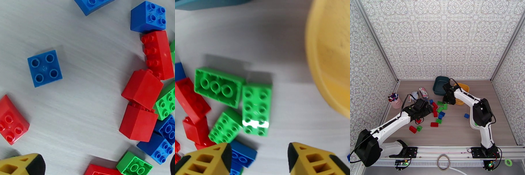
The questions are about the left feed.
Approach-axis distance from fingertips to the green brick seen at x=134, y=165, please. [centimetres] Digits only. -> 7.5
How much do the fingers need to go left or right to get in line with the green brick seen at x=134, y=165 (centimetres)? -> right by 4.5
